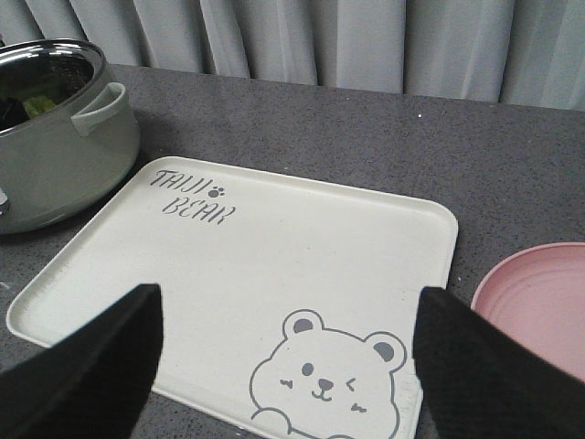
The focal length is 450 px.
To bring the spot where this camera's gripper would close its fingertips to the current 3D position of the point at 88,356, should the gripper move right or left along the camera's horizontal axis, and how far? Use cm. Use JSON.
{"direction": "left", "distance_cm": 3.6}

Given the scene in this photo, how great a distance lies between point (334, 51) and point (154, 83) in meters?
0.312

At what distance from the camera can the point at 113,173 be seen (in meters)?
0.528

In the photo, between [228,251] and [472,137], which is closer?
[228,251]

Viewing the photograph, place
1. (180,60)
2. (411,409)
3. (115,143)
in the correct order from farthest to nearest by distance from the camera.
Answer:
1. (180,60)
2. (115,143)
3. (411,409)

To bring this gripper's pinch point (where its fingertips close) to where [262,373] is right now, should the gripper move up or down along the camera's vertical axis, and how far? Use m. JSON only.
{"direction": "down", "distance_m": 0.104}

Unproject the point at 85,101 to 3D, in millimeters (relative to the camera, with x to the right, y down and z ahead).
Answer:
(-216, -109, 477)

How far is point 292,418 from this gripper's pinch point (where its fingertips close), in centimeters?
24.8

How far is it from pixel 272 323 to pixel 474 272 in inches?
7.39

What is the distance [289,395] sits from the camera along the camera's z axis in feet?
1.141

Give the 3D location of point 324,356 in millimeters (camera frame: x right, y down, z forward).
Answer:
(26, 121, 367)

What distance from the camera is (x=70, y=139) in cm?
47.2

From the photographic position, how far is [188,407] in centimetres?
35.4

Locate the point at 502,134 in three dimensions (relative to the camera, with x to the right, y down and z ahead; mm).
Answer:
(258, -88, 560)

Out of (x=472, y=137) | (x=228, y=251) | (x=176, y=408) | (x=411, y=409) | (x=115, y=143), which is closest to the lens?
(x=411, y=409)

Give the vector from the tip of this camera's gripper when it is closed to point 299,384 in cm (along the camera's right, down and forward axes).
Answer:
(0.5, 10.8, 23.2)

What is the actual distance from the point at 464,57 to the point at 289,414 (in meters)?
0.492

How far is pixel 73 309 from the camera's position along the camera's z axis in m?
0.432

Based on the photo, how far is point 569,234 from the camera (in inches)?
16.93

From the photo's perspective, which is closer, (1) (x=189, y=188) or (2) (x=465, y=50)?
(1) (x=189, y=188)

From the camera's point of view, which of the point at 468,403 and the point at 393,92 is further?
the point at 393,92

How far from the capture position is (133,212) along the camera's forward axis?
524mm

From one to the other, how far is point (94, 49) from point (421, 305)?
562mm

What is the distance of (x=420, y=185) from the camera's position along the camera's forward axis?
1.668 ft

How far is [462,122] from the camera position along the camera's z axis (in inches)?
23.18

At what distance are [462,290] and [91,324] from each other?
1.197 ft

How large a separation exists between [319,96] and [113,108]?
31.3cm
